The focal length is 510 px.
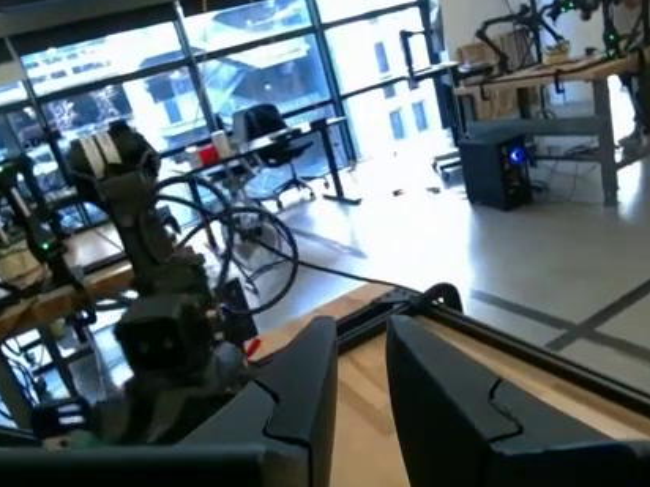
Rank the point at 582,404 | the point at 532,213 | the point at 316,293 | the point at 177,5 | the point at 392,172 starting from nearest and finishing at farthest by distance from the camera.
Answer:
the point at 582,404 → the point at 316,293 → the point at 532,213 → the point at 177,5 → the point at 392,172

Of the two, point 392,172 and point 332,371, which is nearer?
point 332,371

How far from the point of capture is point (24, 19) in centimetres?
400.1

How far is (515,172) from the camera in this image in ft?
11.622

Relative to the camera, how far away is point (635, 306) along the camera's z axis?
213.5 centimetres

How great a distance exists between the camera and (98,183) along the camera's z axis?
1.606 ft

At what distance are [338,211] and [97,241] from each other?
2.866 metres

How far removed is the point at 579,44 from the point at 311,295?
2524 millimetres

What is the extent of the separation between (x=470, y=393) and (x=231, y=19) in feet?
17.098

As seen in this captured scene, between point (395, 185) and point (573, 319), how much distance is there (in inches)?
114.34

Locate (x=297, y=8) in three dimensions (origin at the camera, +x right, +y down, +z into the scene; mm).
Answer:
(-270, -2282, 5023)

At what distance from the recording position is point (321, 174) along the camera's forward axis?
17.040 ft

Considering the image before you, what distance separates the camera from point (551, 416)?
0.208 feet

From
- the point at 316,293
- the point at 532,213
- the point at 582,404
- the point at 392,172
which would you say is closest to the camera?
the point at 582,404

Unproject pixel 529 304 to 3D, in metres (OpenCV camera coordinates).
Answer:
(0.940, 0.284, 2.368)

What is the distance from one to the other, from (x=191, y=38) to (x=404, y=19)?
6.975 ft

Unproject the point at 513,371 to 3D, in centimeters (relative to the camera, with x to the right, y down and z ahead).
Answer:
(23.6, 16.0, 64.2)

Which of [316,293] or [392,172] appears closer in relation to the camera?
[316,293]

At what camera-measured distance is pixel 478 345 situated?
71.3cm

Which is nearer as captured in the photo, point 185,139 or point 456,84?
point 456,84

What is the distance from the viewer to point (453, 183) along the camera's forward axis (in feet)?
14.585

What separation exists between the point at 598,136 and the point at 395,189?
197.2 centimetres

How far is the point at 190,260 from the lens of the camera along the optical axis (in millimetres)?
467
